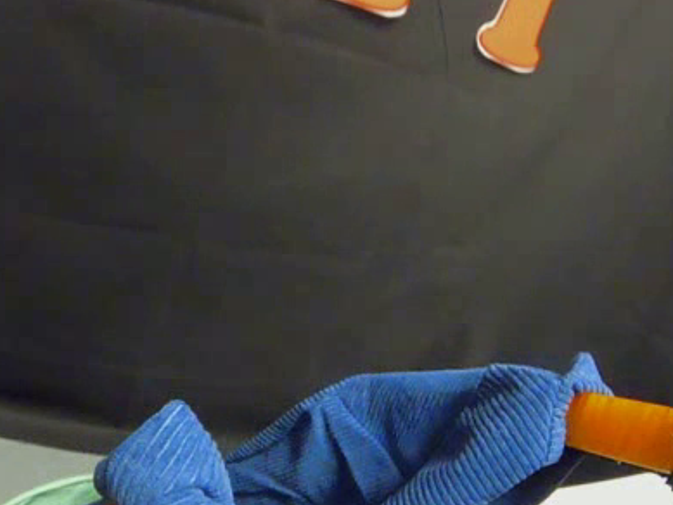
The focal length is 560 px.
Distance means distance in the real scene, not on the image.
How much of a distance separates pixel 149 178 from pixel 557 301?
0.80m

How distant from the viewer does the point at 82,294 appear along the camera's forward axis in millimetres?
804

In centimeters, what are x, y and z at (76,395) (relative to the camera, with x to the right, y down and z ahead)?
(-47.2, 31.1, 92.0)

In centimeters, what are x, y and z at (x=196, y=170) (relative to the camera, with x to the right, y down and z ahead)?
(-19.0, -13.0, 74.1)

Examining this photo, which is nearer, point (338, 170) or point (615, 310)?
point (338, 170)

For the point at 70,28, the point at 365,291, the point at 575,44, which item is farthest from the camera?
the point at 365,291

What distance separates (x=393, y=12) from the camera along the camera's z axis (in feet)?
2.24

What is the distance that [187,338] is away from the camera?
914mm

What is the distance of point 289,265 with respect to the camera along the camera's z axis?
0.88 metres

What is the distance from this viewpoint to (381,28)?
27.33 inches

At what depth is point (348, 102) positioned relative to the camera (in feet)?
2.45

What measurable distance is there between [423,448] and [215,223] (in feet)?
2.06

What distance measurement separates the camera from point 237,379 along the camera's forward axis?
1.00m

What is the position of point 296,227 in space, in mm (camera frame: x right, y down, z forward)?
(-60, -43, 840)

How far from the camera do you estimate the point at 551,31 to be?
727 millimetres

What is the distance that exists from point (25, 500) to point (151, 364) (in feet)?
1.58

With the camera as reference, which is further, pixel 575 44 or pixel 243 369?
pixel 243 369

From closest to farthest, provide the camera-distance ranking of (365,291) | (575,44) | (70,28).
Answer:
(70,28), (575,44), (365,291)

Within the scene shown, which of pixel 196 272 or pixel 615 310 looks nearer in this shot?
pixel 196 272

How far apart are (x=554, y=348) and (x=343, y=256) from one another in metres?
0.56

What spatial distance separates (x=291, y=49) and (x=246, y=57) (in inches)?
2.41

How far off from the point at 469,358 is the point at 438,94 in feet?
1.99

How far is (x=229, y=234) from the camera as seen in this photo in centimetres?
81.7
